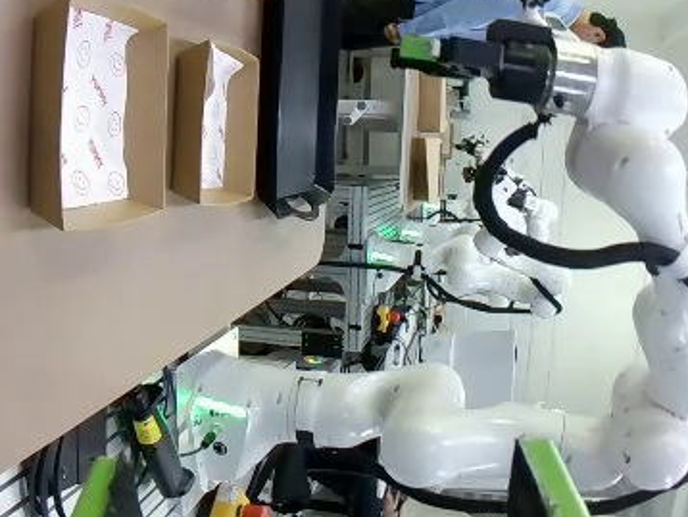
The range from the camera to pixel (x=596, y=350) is 4454 millimetres.
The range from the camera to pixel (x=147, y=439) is 822 millimetres.
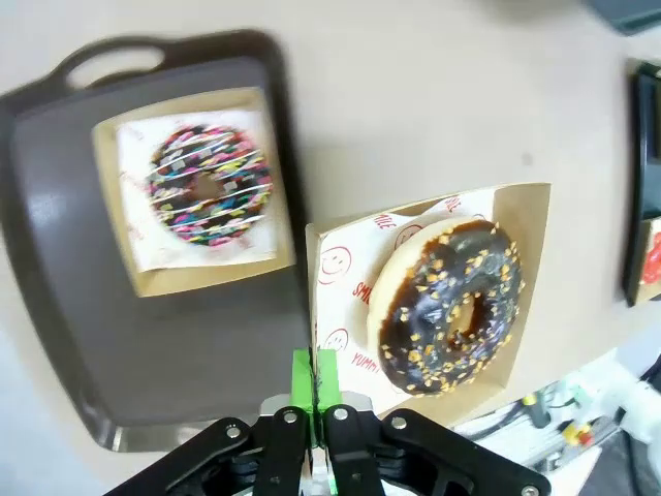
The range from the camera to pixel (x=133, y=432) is 353 millimetres.
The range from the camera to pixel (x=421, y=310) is 143 millimetres.
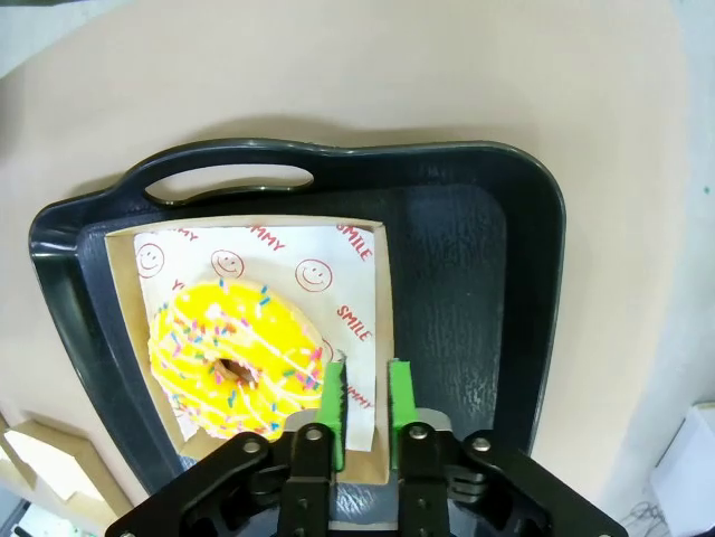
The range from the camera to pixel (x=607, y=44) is 132 millimetres.
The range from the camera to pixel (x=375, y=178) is 163 millimetres.
